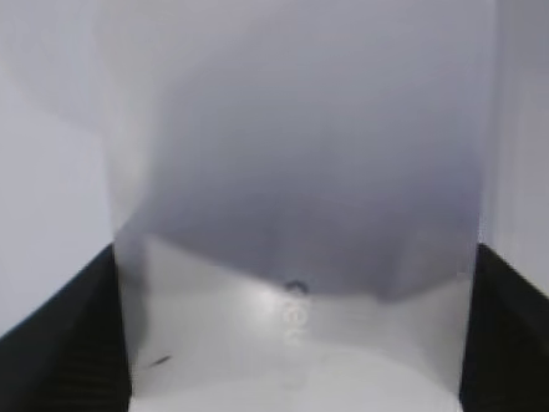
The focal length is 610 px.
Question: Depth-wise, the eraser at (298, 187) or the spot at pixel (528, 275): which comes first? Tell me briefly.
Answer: I'd say the eraser at (298, 187).

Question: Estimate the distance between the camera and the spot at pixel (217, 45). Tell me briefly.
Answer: That's 9.4 cm.

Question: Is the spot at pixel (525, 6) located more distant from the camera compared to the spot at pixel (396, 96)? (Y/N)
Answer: Y

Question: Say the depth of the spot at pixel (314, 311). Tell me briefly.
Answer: 11.0 cm from the camera.

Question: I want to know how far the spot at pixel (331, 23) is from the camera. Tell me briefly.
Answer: Looks like 9.3 cm.

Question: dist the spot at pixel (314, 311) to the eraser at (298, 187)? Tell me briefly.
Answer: That's roughly 2.3 cm.

